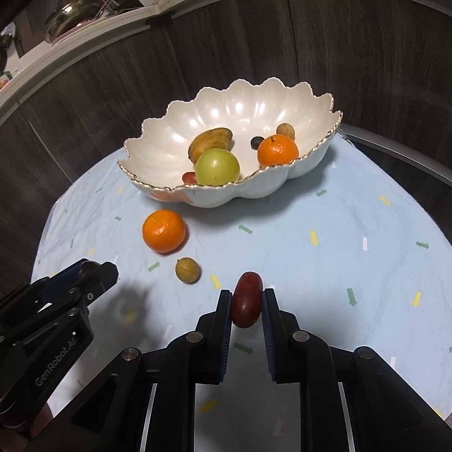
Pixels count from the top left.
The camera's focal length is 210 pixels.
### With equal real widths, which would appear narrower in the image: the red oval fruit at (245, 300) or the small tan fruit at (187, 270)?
the small tan fruit

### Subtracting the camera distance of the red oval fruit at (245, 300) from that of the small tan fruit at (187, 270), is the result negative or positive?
positive

